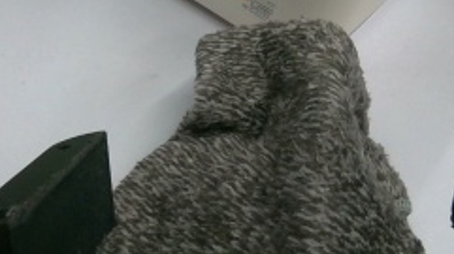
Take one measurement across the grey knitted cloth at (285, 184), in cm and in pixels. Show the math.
True size: about 11.8 cm
Endpoints: (121, 184), (402, 184)
Apparent size = 402 - 121 = 281 px
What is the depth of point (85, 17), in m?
0.26
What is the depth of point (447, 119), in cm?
25.6
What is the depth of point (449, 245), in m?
0.20
